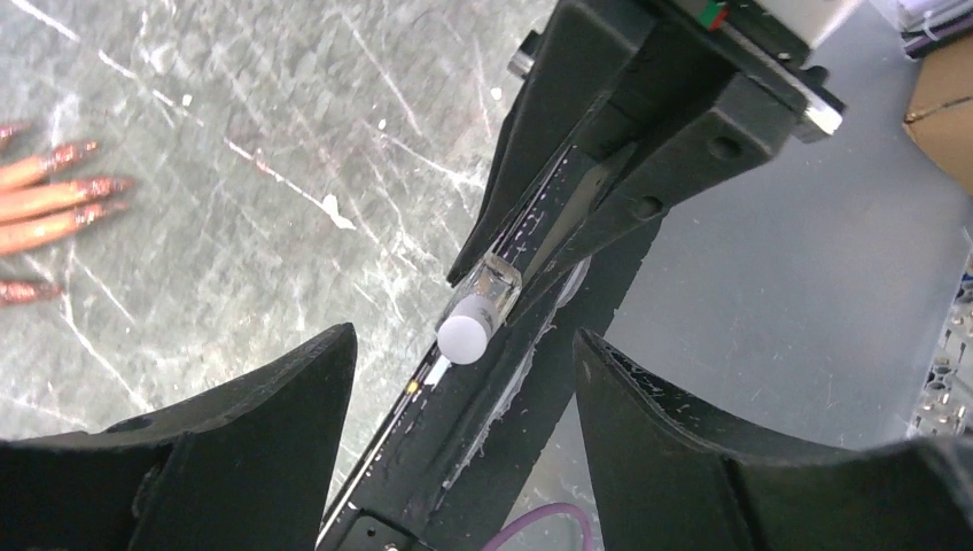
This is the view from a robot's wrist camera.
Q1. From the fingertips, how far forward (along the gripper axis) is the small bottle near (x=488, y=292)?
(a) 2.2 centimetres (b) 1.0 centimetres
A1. (a)

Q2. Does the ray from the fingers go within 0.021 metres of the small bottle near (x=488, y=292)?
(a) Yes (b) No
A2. (a)

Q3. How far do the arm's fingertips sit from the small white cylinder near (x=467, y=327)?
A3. 0.3 centimetres

